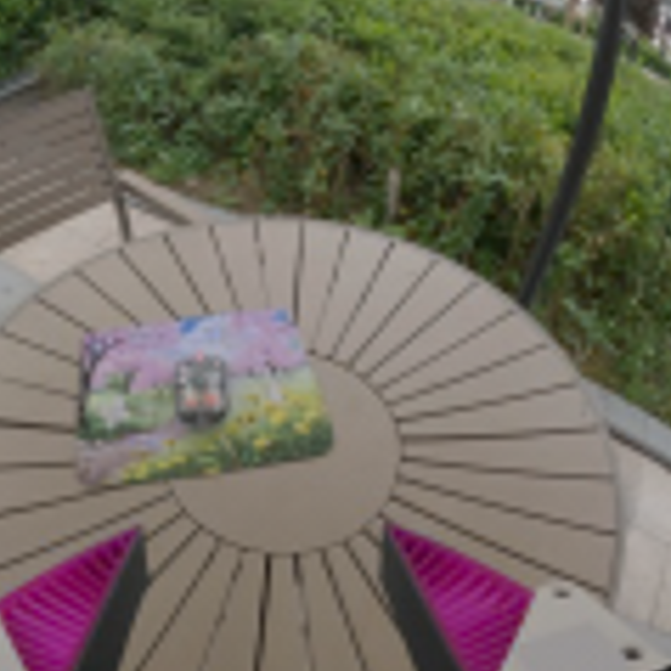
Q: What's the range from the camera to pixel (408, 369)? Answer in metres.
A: 0.610 m
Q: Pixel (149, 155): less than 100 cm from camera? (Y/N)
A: N
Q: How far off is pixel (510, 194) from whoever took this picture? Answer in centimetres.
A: 164.8 cm
